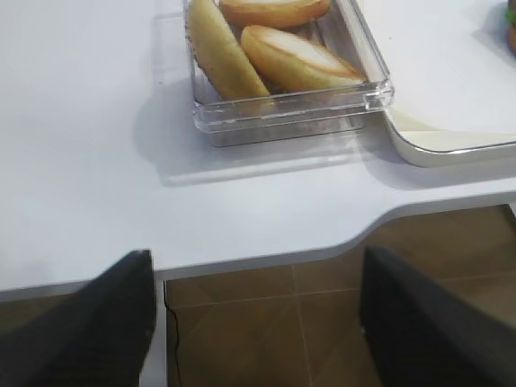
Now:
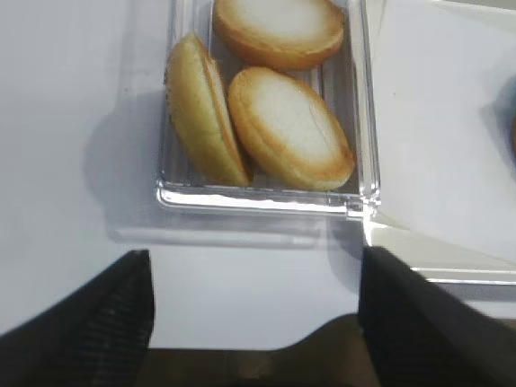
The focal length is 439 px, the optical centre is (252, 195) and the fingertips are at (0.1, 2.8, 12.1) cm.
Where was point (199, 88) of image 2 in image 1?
[212, 12]
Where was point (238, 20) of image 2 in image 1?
[239, 1]
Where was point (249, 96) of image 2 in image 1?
[257, 33]
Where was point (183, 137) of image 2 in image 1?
[207, 62]
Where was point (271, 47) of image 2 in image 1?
[269, 7]
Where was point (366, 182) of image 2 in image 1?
[377, 78]
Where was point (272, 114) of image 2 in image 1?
[280, 43]
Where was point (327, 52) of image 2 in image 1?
[317, 5]
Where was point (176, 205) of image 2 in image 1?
[216, 130]
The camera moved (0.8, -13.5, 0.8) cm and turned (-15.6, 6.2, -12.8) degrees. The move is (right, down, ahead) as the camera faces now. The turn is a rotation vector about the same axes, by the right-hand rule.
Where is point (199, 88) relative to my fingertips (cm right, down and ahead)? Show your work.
In image 1: (212, 12)
Lens distortion: small
Without the rotation = (212, 12) rotated by (15.6, -6.2, 12.8) degrees = (217, -165)
Disparity in y = -165 − 88 = -253 px
Pixels from centre = -165 − 195 = -360 px
Depth = (focal length × move down − pixels from centre × move ahead) ÷ disparity = (439 × (-13.5) − (-360) × 0.8) ÷ (-253) = (-5926.5 − (-288)) ÷ (-253) = -5638.5 ÷ (-253) = 22.3 cm
Right of the camera = (x − centre x) × depth ÷ focal length = (199 − 252) × 22.3 ÷ 439 = -2.7 cm
Down from the camera = (y − centre y) × depth ÷ focal length = (88 − 195) × 22.3 ÷ 439 = -5.4 cm
From the fingertips = (right, down, depth) − fingertips = (-2.7, -5.4, 22.3) − (0.1, 2.8, 12.1) = (-2.8, -8.2, 10.2) cm
If I closed now, would that point be between the fingertips? no
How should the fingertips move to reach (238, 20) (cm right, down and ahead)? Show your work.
In image 1: (239, 1)
Lens distortion: small
Without the rotation = (239, 1) rotated by (15.6, -6.2, 12.8) degrees = (251, -170)
Disparity in y = -170 − 20 = -190 px
Pixels from centre = -170 − 195 = -365 px
Depth = (focal length × move down − pixels from centre × move ahead) ÷ disparity = (439 × (-13.5) − (-365) × 0.8) ÷ (-190) = (-5926.5 − (-292)) ÷ (-190) = -5634.5 ÷ (-190) = 29.7 cm
Right of the camera = (x − centre x) × depth ÷ focal length = (238 − 252) × 29.7 ÷ 439 = -0.9 cm
Down from the camera = (y − centre y) × depth ÷ focal length = (20 − 195) × 29.7 ÷ 439 = -11.8 cm
From the fingertips = (right, down, depth) − fingertips = (-0.9, -11.8, 29.7) − (0.1, 2.8, 12.1) = (-1.0, -14.6, 17.6) cm
If I closed now, would that point be between the fingertips? no
